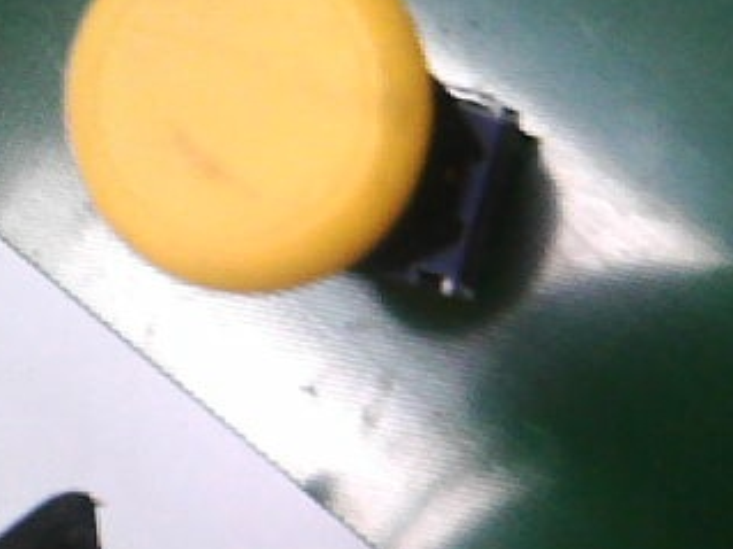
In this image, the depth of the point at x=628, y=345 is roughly 176 millimetres.
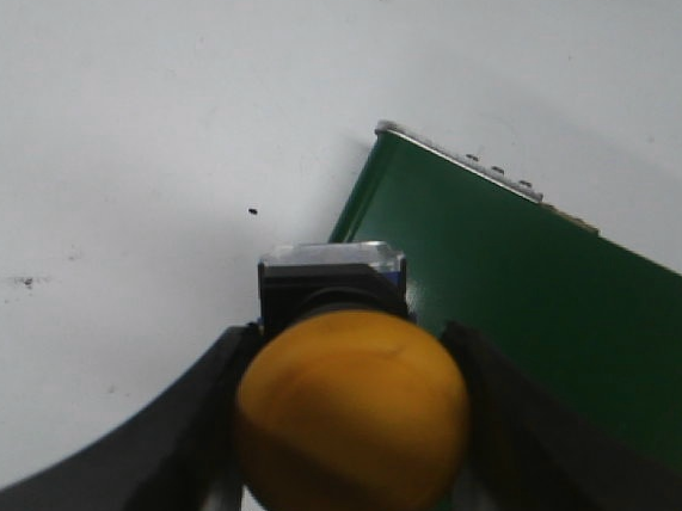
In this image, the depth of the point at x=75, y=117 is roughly 309 millimetres.
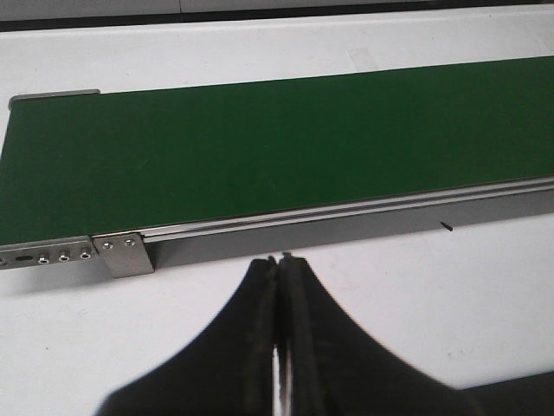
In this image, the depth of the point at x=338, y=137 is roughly 382 millimetres.
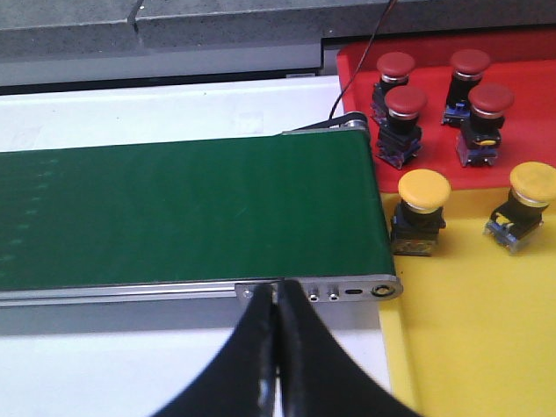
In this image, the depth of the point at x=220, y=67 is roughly 565 millimetres.
